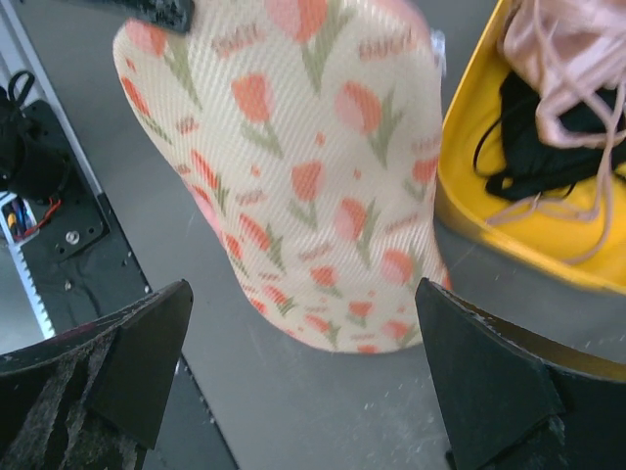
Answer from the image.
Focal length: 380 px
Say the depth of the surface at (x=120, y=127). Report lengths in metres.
Approx. 0.444 metres
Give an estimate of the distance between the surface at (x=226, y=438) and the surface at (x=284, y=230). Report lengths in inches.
Approx. 10.0 inches
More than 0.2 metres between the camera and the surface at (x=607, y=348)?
Yep
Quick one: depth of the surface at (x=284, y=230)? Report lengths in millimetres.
Approx. 222 millimetres
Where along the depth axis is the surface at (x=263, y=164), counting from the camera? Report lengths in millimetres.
Approx. 191 millimetres
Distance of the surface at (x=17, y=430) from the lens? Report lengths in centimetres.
Approx. 6.1 centimetres
